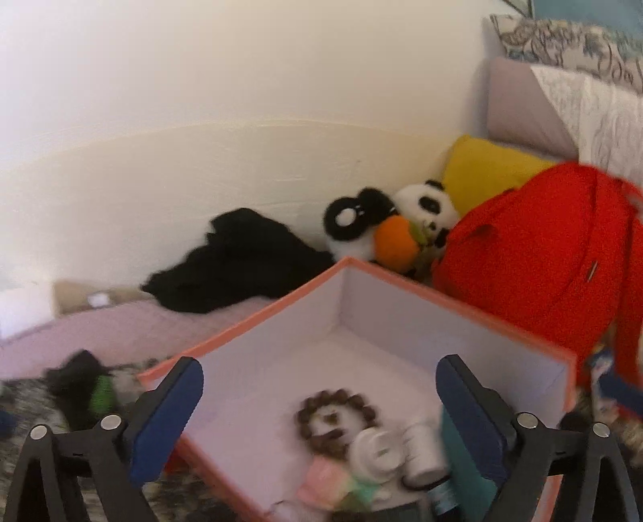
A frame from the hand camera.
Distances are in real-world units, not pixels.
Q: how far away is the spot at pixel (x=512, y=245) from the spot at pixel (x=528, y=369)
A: 18.8 centimeters
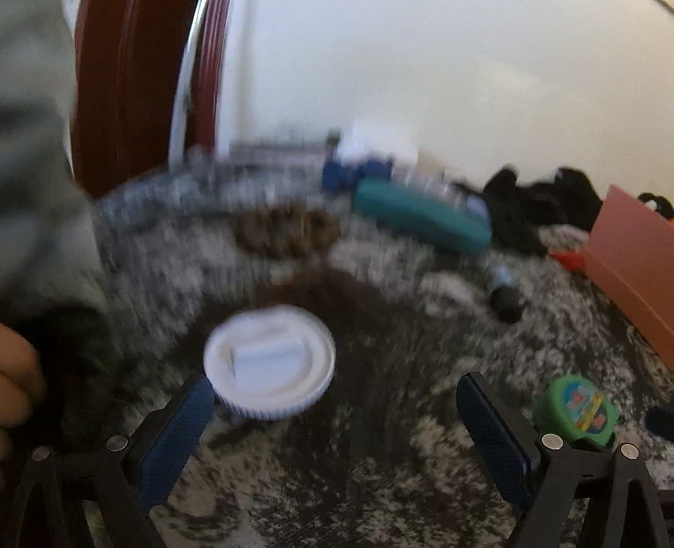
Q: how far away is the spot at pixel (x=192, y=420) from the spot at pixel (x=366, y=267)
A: 18.2 centimeters
